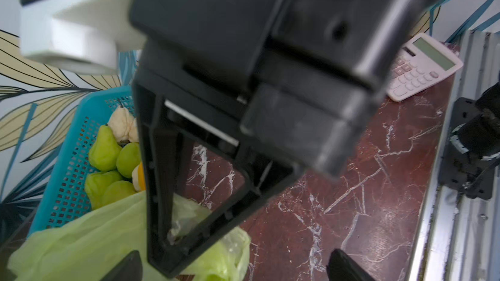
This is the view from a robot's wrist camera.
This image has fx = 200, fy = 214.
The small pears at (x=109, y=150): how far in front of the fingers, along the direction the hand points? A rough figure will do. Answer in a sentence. Along the tool axis, the small pears at (x=109, y=150) sits beyond the tool tip by 0.32 m.
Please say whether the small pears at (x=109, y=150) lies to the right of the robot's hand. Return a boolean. False
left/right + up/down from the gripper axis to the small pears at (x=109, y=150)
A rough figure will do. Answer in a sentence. The sideways and vertical offset from the gripper's axis to the small pears at (x=109, y=150) is 0.27 m left and 0.12 m down.
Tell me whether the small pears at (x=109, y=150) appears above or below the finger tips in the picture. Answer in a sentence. The small pears at (x=109, y=150) appears above the finger tips in the picture.
